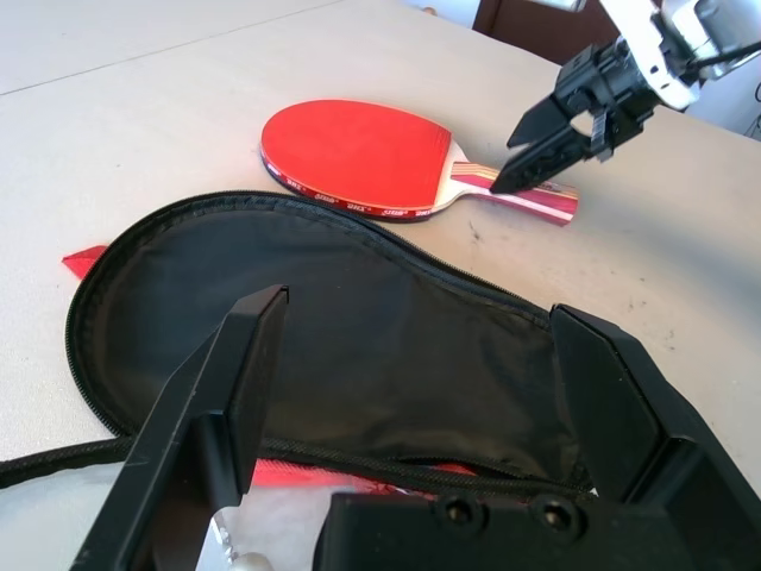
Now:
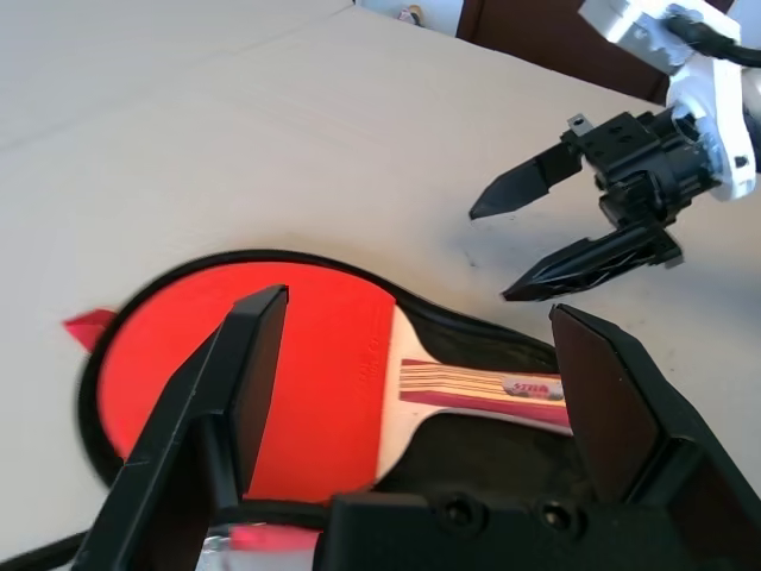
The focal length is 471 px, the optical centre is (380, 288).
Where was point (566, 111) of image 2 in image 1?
hidden
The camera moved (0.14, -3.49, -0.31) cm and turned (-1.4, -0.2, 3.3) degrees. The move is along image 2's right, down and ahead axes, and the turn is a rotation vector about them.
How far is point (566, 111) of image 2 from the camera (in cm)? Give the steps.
Match in image 1: hidden, so can't triangulate
Depth by eye ≈ 52.9 cm
